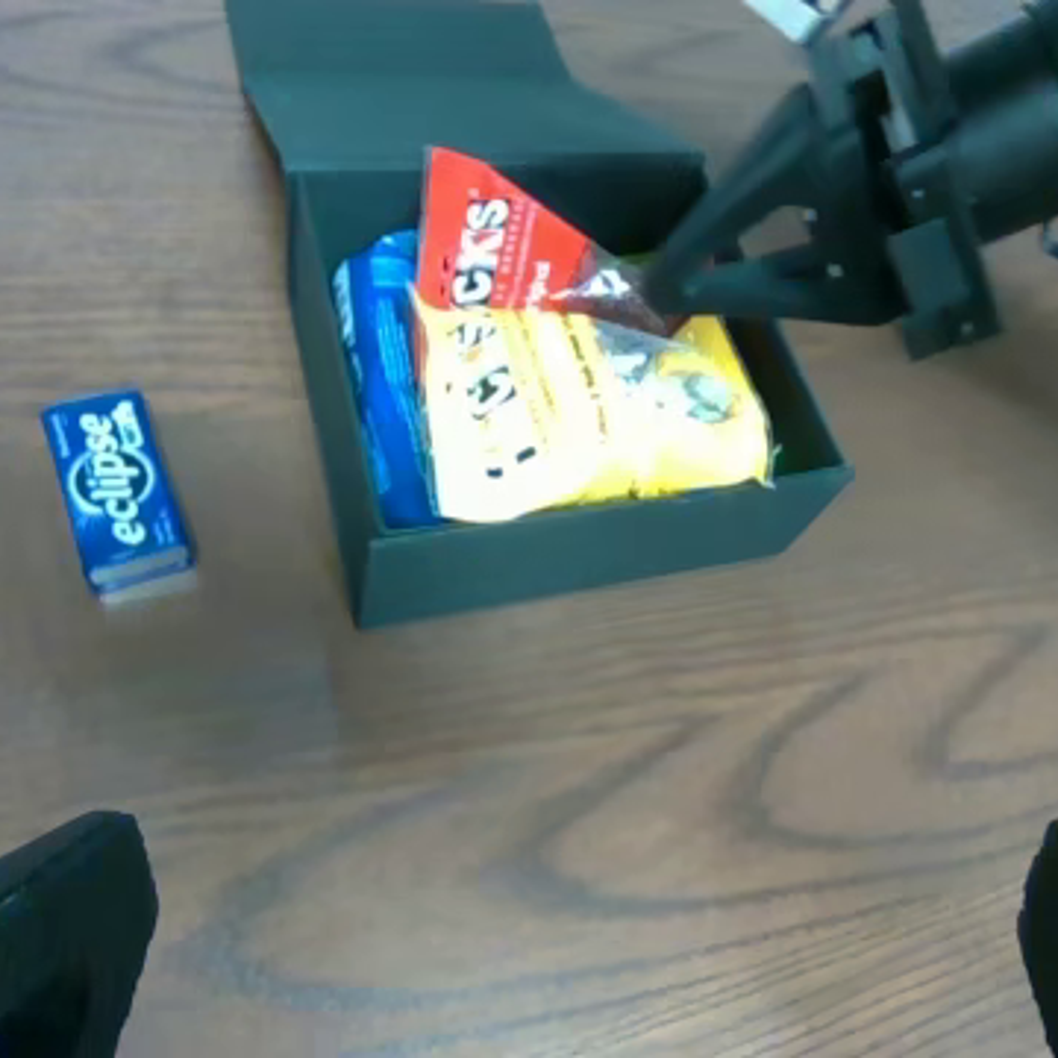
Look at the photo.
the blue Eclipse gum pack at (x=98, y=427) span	8 cm
